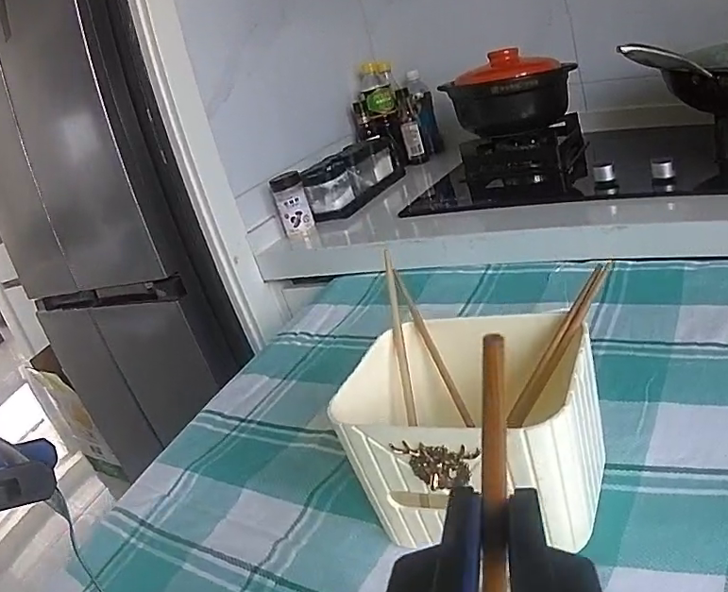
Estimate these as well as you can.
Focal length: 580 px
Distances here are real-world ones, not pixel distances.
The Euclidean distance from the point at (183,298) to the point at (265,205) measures twenty-two centimetres.
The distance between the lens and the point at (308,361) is sixty-eight centimetres.
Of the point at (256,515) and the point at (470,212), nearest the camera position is the point at (256,515).
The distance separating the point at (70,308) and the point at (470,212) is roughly one hundred five centimetres.
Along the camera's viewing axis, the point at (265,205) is ninety-eight centimetres out.
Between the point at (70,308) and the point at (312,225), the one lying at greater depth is the point at (70,308).
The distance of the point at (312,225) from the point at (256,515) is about fifty-nine centimetres.
